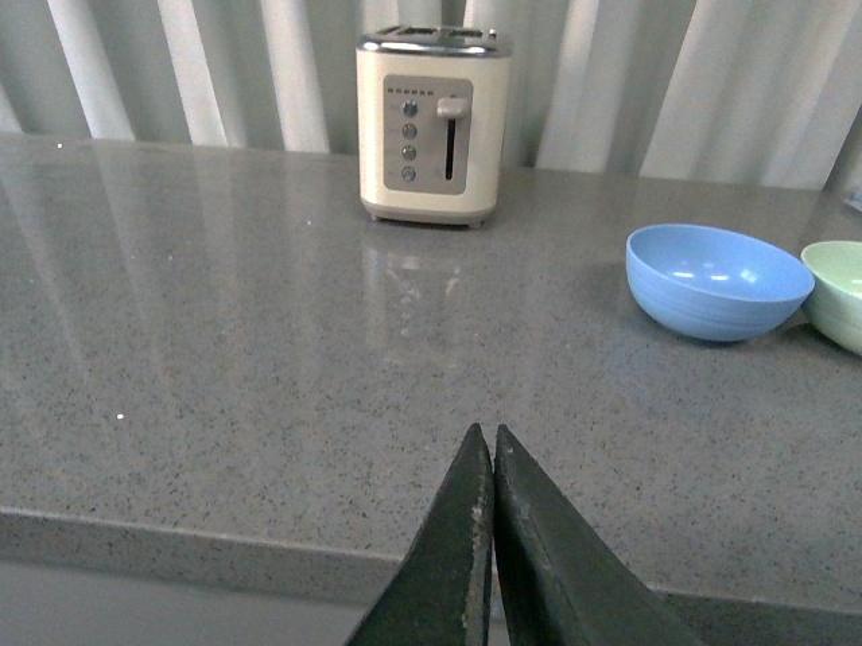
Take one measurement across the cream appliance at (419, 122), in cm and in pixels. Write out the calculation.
Real size ≈ 14.3 cm
Opposite edges: (358, 119), (503, 128)
Size in pixels = √((503 - 358)² + (128 - 119)²) = 145 px
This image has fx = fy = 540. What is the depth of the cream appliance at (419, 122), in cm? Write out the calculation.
Distance from the camera = focal length · real size / size in pixels = 540 · 14.3 / 145 = 53.3 cm
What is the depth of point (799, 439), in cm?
32.2
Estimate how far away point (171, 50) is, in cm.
77.7
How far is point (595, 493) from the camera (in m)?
0.28
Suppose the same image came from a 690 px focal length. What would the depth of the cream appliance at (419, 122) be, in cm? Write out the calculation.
Distance from the camera = focal length · real size / size in pixels = 690 · 14.3 / 145 = 68.0 cm
